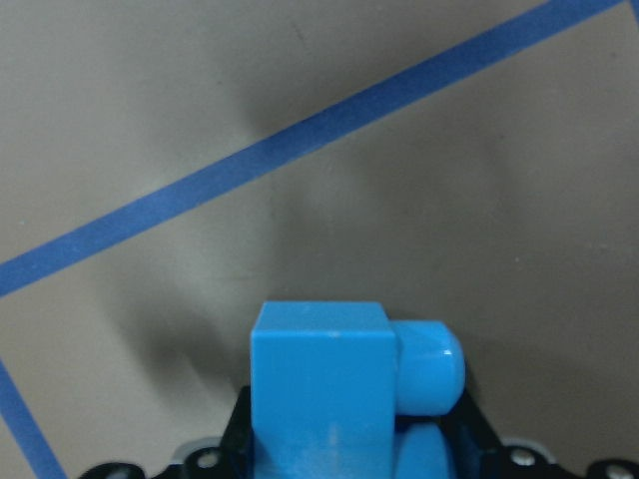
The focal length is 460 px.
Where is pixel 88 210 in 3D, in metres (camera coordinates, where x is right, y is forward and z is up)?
(-0.075, 0.148, 0.010)

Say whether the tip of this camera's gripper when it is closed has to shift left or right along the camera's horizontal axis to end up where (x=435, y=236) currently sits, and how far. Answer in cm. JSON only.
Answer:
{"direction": "right", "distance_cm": 2.4}

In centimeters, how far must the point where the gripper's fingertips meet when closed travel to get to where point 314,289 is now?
4.5

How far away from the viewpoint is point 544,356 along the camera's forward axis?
0.153m

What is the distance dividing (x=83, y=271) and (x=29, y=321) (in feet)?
0.083

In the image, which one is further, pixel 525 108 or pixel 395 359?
pixel 525 108

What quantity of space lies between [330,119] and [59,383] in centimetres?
12.6

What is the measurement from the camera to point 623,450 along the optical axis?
0.156 metres

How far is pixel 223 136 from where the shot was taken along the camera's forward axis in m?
0.145

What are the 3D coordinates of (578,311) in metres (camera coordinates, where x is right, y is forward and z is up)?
(0.084, 0.151, -0.023)

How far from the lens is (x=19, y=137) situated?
146 millimetres

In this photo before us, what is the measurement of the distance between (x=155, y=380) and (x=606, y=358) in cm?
15.0

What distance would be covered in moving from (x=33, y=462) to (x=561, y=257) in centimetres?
19.0

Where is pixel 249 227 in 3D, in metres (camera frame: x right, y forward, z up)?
(-0.023, 0.148, 0.005)

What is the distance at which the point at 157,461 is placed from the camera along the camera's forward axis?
0.158 meters

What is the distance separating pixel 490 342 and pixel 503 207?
0.045 meters

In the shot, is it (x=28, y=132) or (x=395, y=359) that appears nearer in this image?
(x=395, y=359)

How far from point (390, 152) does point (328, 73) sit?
31 millimetres

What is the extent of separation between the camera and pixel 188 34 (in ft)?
0.465

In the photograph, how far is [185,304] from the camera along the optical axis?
0.497 ft

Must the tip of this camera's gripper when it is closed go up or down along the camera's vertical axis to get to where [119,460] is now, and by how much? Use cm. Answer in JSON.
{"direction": "down", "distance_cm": 1.8}

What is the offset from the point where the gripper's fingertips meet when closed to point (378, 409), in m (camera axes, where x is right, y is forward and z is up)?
(0.003, -0.038, 0.013)

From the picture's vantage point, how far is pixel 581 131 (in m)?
0.144

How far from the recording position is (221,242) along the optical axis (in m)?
0.149
